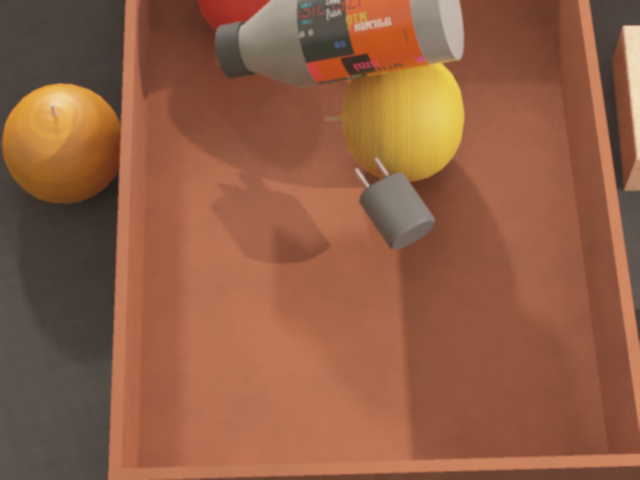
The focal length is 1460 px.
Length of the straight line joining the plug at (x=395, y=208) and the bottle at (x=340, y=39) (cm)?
Roughly 9.4cm.
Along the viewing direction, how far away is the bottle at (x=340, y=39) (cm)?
Roughly 76.8cm.
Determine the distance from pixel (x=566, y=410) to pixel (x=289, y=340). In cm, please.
Roughly 15.4cm.
